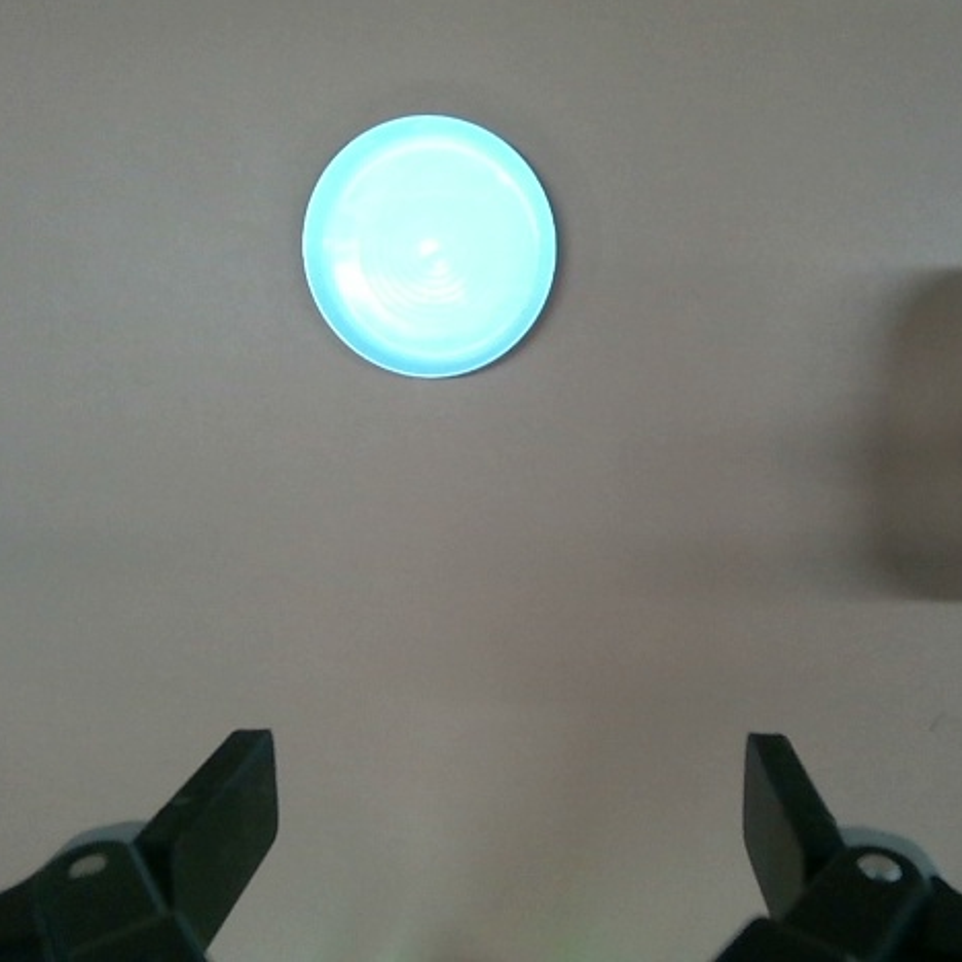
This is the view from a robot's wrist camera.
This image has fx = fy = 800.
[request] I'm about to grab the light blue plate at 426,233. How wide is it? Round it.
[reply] 18 cm
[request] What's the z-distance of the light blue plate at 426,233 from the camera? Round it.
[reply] 59 cm
